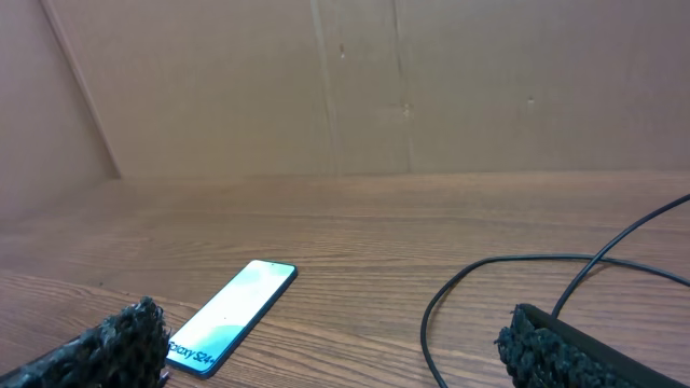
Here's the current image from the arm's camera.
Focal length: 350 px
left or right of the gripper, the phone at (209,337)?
Left, as far as I can tell.
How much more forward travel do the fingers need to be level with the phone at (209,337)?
Around 18.4 centimetres forward.
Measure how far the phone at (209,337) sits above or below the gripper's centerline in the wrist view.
Looks like 20.7 centimetres down.
